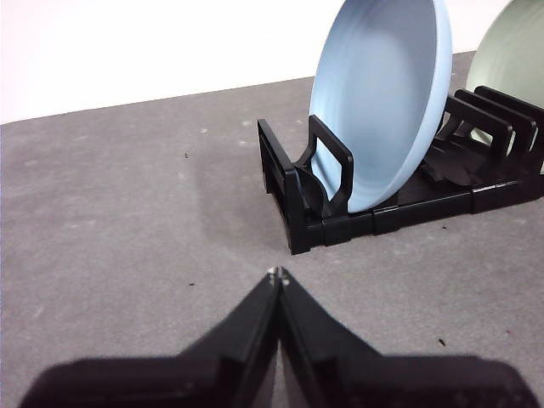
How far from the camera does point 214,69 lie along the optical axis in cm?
74.0

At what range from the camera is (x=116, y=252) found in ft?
1.134

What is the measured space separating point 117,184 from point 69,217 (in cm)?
6.9

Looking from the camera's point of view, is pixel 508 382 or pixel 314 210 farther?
pixel 314 210

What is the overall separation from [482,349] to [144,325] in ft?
0.721

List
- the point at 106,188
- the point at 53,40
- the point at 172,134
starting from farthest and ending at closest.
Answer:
the point at 53,40 > the point at 172,134 > the point at 106,188

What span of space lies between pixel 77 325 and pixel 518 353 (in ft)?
0.953

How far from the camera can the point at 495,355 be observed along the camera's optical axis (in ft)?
0.753

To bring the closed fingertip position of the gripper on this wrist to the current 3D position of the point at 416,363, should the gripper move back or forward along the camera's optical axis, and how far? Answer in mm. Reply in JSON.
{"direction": "back", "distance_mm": 77}

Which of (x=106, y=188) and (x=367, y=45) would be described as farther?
(x=106, y=188)

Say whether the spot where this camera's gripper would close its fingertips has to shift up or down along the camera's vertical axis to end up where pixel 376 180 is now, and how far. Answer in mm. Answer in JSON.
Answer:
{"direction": "up", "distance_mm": 47}

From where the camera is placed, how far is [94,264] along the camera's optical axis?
333mm

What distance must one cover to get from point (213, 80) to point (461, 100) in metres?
0.500

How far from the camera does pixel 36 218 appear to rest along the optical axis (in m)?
0.406

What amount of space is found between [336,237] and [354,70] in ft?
0.566

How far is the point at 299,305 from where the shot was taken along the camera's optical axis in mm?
100

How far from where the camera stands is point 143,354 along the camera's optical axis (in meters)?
0.252

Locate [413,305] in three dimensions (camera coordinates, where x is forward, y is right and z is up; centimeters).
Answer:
(26.7, 9.3, -7.0)

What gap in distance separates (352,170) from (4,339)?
11.16 inches

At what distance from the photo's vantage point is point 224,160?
1.601ft

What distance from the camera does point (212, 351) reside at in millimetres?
79

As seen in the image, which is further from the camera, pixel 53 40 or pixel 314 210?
pixel 53 40

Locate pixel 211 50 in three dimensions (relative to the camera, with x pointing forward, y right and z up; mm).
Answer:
(723, -126, 288)

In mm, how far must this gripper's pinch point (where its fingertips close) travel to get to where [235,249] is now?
206

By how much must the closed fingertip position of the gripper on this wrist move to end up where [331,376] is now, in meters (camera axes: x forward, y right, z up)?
(-0.076, 0.008, 0.002)

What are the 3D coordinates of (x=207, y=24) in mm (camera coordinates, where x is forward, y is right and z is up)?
(700, -128, 326)

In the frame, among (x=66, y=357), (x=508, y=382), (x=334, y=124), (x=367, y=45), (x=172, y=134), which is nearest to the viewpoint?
(x=508, y=382)
